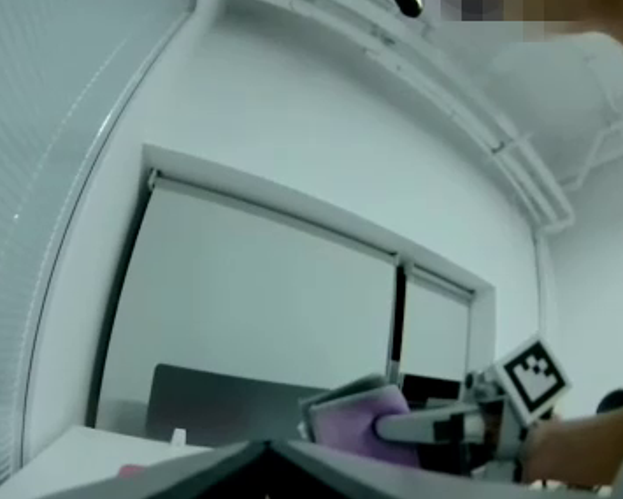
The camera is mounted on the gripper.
<question>Give the 3D distance separating pixel (362, 329) and pixel (378, 301). Answer in feet. Just the number.</question>
<answer>0.7</answer>
<question>What is the distance between pixel (243, 238) and pixel (304, 259), measured point to point in feet? Just the number.</question>
<answer>1.1</answer>
<question>Can you tell me whether pixel (378, 301) or pixel (243, 238) is closer to the camera?</question>
<answer>pixel (243, 238)</answer>
<question>For this image, determine the depth of pixel (165, 183). Answer in feet. Just the number.</question>
<answer>3.6</answer>
<question>How far apart are pixel (236, 266) and pixel (322, 378) in real space, point to point in feet? Just the number.</question>
<answer>2.2</answer>
<question>Check whether the distance from the camera to pixel (236, 266) exceeds 3 ft.</question>
<answer>yes</answer>
<question>Need depth of pixel (322, 378) from the camera. Answer in feet. Just the number.</question>
<answer>3.9</answer>
<question>how far away is pixel (362, 329) from the camera in this shot
Answer in feet. Just the number.</question>
<answer>4.5</answer>
